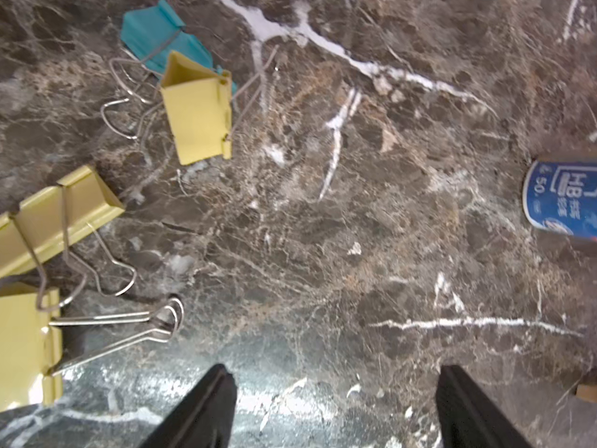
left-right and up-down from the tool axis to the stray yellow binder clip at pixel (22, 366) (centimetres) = left 14 / down 4
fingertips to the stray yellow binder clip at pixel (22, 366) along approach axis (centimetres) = 3
